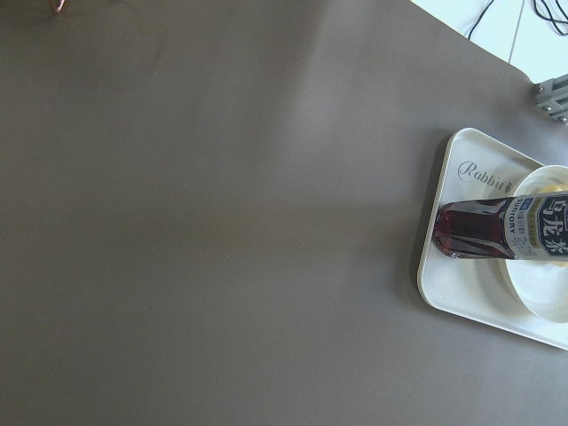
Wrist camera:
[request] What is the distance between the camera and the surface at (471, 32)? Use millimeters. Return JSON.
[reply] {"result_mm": 664}
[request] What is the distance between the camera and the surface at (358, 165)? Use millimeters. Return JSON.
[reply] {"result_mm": 455}
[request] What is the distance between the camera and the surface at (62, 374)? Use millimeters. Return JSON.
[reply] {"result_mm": 338}
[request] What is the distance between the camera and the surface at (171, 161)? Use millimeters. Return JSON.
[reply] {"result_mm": 382}
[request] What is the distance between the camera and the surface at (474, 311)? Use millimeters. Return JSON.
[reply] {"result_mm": 496}
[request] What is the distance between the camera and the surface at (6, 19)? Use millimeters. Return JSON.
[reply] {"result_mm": 343}
